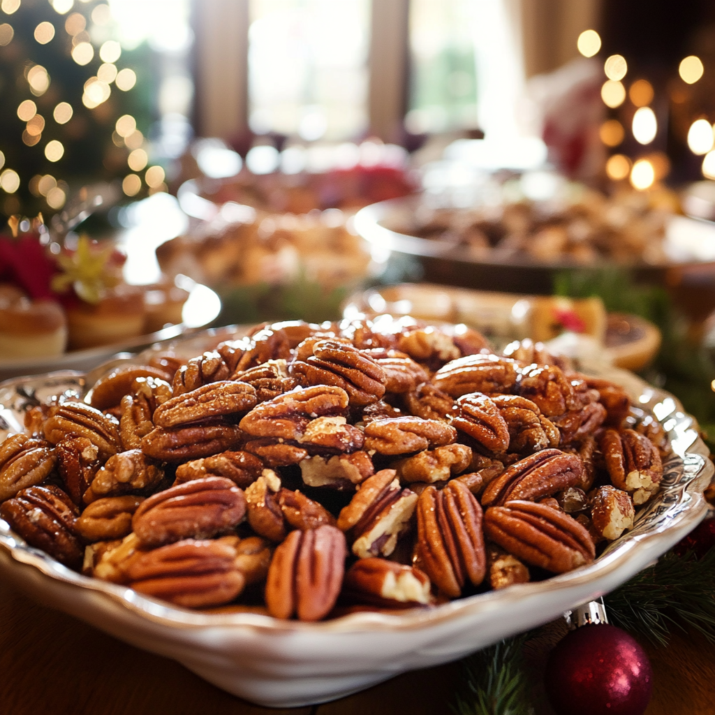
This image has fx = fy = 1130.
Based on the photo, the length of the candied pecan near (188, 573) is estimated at 0.03 m.
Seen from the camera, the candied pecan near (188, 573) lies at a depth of 0.30 m.
